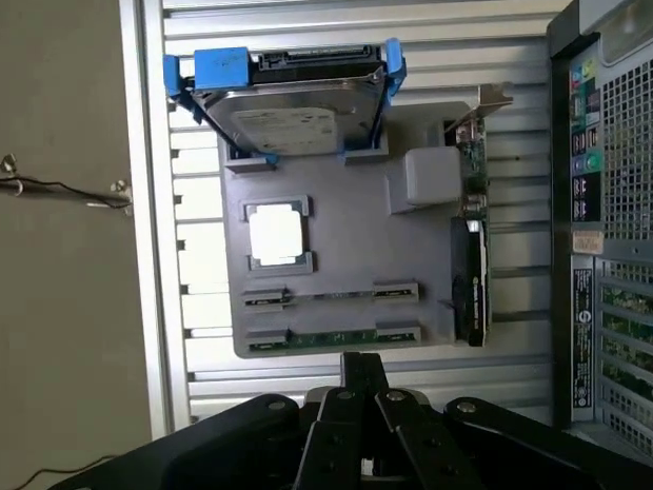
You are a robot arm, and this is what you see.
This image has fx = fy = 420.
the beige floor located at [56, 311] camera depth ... 122.7 centimetres
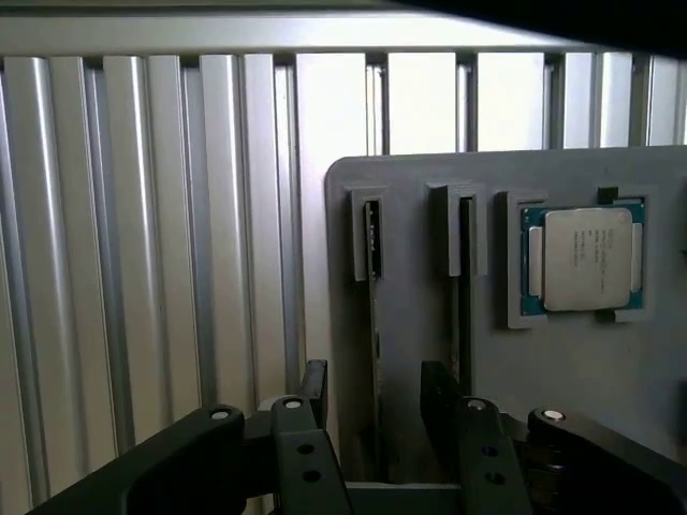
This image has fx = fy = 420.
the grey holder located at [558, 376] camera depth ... 19.3 centimetres
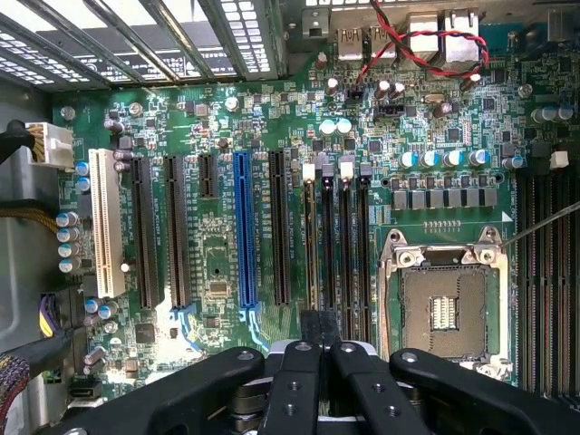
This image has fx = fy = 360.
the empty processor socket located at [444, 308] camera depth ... 21.4 centimetres
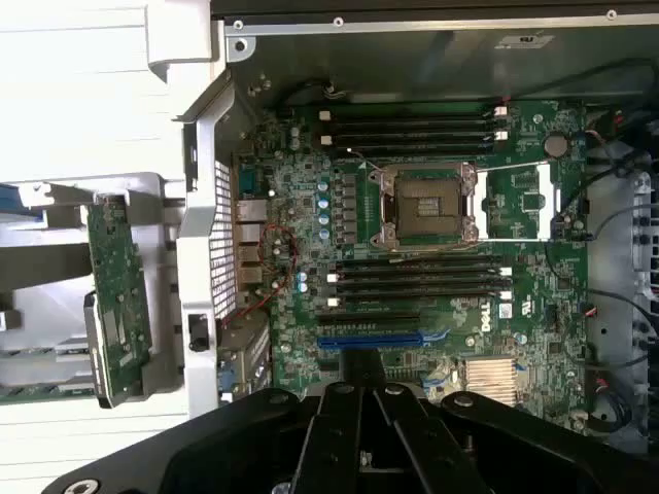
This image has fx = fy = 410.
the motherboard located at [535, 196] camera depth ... 35.7 centimetres
